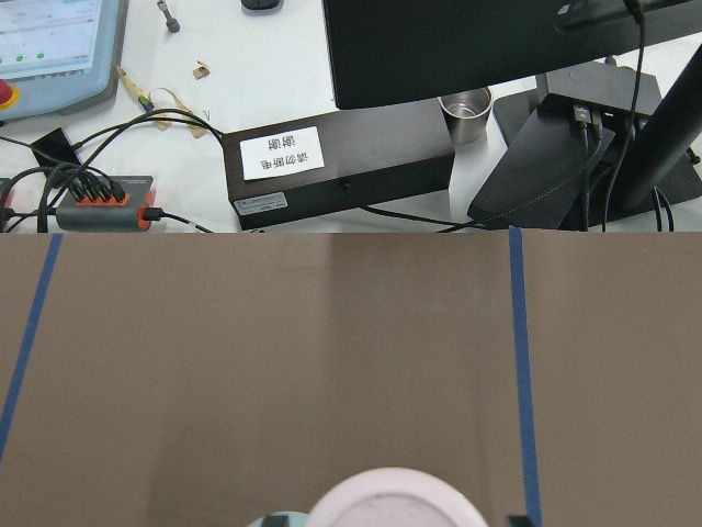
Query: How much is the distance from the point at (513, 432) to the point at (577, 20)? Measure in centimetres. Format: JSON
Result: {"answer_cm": 31.4}
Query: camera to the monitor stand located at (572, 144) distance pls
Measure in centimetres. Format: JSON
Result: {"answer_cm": 51.8}
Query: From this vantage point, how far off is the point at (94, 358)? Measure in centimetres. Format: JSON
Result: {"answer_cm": 40.9}
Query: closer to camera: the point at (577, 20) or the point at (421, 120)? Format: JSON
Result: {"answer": "point at (577, 20)"}
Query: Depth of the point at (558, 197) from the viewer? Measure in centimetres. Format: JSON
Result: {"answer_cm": 50.1}
